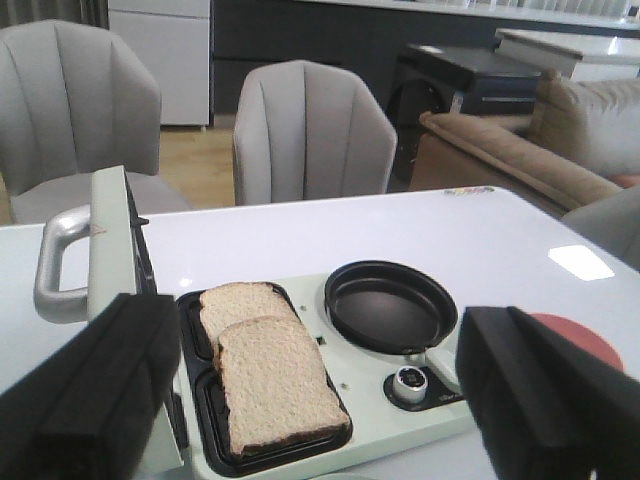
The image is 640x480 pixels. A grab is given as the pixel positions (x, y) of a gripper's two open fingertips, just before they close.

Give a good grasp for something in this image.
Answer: [[383, 379], [435, 400]]

